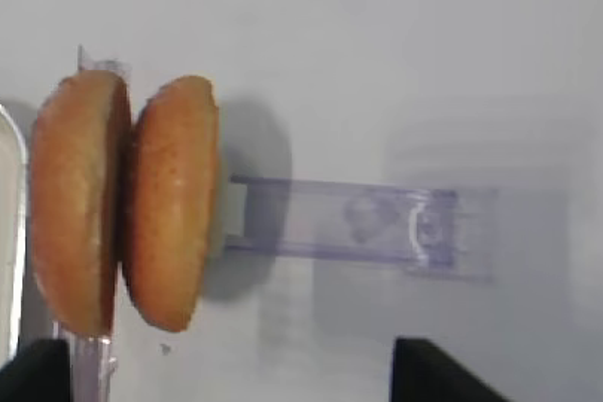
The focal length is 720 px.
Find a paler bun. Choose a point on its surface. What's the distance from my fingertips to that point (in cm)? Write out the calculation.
Where the fingertips would meet: at (229, 386), depth ≈ 12.2 cm
Paler bun: at (84, 122), depth ≈ 21.9 cm
Forward = object depth - fingertip depth = 21.9 - 12.2 = 9.7 cm
Right of the fingertips ≈ -4.4 cm
Down from the fingertips ≈ -6.0 cm
Distance = √(forward² + right² + down²) = √(9.7² + (-4.4)² + (-6.0)²) = 12.2 cm
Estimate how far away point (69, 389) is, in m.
0.122
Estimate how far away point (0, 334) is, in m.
0.330
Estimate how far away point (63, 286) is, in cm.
22.6
